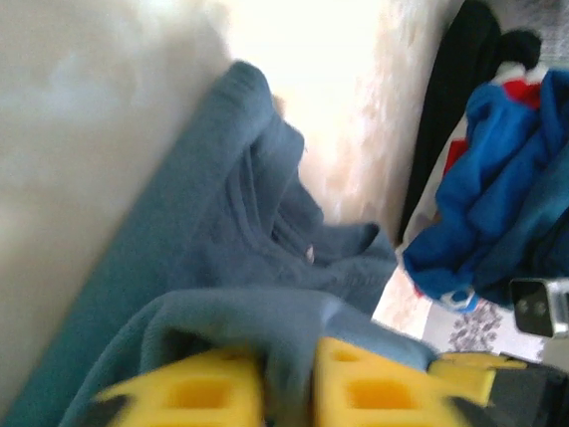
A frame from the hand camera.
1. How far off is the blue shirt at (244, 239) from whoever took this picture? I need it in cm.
16.6
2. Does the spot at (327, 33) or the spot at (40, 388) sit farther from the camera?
spot at (327, 33)
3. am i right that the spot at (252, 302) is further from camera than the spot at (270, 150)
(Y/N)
N
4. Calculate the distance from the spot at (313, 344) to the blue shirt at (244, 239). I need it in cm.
9.4
